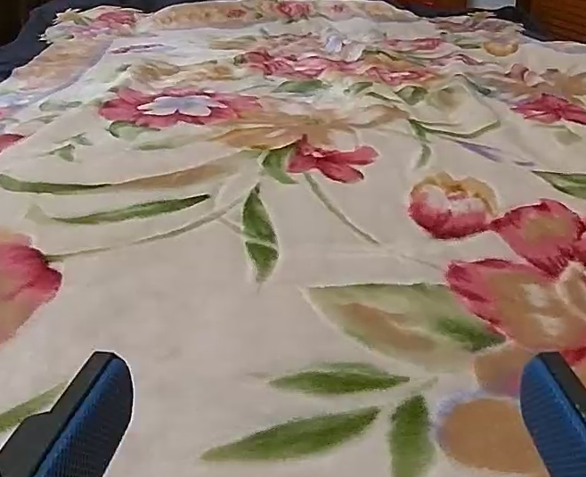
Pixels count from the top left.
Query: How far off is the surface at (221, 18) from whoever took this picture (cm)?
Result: 136.3 centimeters.
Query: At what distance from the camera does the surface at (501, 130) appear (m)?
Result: 0.612 meters.
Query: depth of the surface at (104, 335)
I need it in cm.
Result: 28.7 centimeters.
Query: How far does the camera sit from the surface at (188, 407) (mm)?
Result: 244 millimeters.
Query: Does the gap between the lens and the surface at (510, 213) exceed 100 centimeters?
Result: No.
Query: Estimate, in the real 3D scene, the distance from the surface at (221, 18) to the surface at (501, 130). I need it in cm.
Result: 98.0 centimeters.
